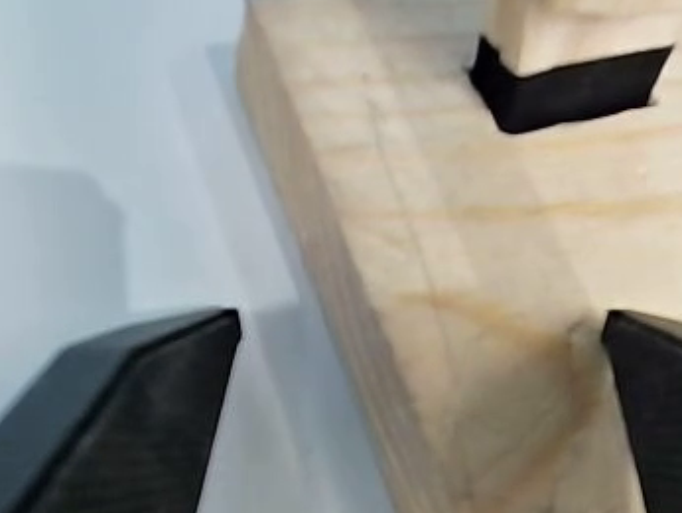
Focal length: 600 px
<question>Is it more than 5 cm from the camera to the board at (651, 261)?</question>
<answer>yes</answer>
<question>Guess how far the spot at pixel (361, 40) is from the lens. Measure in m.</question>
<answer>0.126 m</answer>
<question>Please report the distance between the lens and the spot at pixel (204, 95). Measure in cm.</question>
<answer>14.8 cm</answer>
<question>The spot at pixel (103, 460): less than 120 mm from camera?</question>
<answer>yes</answer>
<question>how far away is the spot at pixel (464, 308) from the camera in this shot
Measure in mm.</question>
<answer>99 mm</answer>
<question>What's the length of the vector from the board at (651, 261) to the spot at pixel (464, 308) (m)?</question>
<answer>0.040 m</answer>
